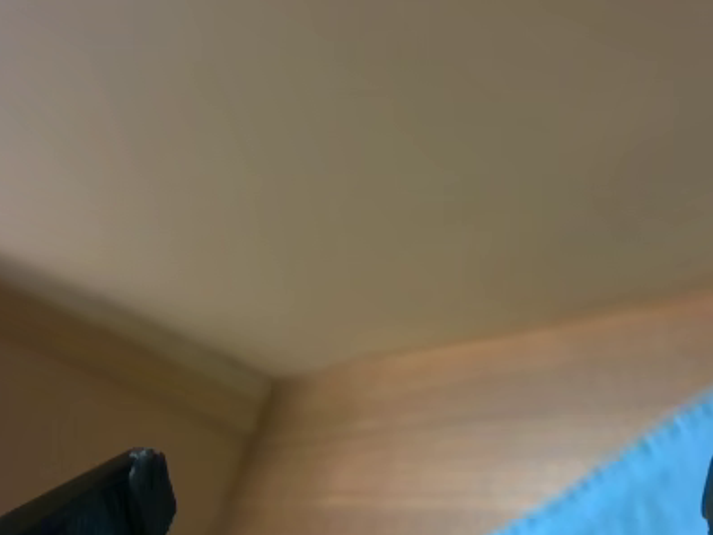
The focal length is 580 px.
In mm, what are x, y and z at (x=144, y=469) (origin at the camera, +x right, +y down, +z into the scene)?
(-32, 31, 95)

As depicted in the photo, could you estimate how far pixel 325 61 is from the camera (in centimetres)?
32.7

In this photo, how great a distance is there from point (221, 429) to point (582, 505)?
28.40 inches

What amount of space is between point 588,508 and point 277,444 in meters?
0.60

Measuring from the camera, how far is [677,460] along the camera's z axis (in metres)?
0.38

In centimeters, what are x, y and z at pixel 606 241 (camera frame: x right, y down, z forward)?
(17.9, -1.9, 39.7)

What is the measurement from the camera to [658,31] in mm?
242

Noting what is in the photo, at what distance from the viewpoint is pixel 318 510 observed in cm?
74.0

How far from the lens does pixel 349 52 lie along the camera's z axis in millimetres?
314

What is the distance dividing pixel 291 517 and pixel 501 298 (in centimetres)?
45.3

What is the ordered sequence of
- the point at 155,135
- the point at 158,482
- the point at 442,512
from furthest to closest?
the point at 442,512
the point at 155,135
the point at 158,482

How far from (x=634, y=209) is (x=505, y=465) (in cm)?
27.3

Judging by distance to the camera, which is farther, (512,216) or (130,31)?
(512,216)

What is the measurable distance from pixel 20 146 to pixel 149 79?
211mm

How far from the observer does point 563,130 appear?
0.32 meters

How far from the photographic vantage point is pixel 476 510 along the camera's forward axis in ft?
1.70

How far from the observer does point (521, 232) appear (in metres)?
0.42

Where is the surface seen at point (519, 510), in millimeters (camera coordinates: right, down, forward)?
(138, 206, 476)

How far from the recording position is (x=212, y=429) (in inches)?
40.06

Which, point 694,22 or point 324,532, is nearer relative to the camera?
point 694,22

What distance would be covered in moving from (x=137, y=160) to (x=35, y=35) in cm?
12.5

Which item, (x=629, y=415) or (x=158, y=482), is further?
(x=629, y=415)

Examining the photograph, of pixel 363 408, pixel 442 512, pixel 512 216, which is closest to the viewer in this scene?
pixel 512 216
